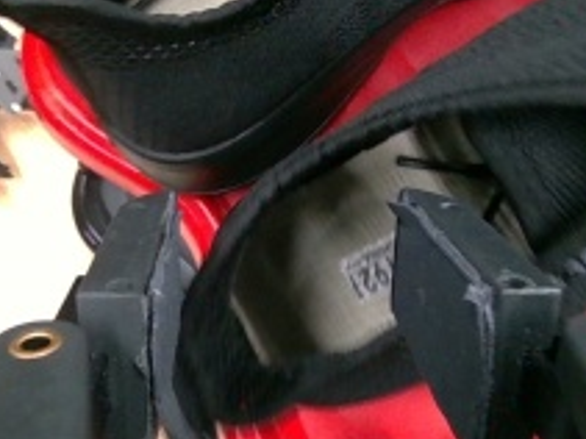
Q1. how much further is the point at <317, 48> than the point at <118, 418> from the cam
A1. 10.4 centimeters.

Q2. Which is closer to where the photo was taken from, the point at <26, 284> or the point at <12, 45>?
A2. The point at <12, 45>.

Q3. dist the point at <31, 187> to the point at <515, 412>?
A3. 53.0 centimeters.

